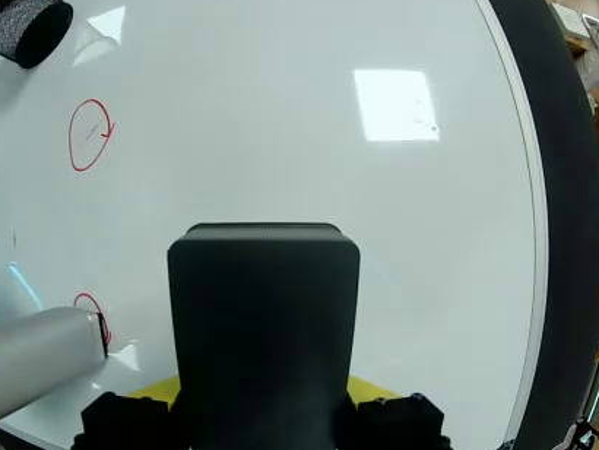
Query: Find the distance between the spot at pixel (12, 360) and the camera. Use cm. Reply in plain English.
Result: That's 9.6 centimetres.
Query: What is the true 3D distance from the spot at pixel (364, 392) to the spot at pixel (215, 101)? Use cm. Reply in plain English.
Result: About 18.8 centimetres apart.
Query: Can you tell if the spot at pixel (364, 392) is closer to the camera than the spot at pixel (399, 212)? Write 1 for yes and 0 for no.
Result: 1
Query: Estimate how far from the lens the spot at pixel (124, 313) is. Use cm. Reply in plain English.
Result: Close to 19.0 centimetres.
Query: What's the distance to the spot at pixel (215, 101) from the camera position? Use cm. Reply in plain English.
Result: 19.0 centimetres from the camera.
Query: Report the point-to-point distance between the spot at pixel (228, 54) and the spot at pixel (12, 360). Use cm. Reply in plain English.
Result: About 23.6 centimetres apart.
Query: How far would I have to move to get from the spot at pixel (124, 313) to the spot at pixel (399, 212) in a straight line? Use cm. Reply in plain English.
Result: They're about 20.2 centimetres apart.
